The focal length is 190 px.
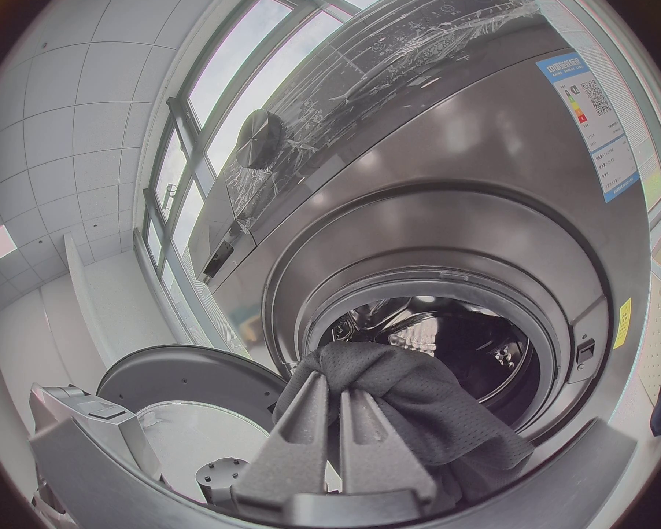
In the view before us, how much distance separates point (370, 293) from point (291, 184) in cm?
12.3

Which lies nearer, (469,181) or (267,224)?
(469,181)

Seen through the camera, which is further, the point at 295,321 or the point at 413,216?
the point at 295,321

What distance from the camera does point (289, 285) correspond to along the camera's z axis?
0.737 ft

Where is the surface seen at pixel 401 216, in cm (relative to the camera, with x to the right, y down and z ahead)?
(5.5, -3.7, 14.0)

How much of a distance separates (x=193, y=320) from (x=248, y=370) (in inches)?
106.46

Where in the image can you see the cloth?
(416, 407)

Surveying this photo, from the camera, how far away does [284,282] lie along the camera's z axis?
0.23 metres

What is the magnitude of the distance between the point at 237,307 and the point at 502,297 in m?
0.34

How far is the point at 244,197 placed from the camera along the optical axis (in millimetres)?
193

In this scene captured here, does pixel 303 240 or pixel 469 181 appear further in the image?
pixel 303 240

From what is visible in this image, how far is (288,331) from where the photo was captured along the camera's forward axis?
0.862ft

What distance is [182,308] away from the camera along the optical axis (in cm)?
235.9

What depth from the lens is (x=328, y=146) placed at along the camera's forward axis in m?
0.14

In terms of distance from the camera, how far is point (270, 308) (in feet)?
0.84

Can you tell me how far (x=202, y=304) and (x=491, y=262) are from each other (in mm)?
2795

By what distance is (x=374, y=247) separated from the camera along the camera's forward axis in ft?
0.53

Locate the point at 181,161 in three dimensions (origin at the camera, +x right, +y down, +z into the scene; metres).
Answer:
(-1.447, -1.012, 1.416)
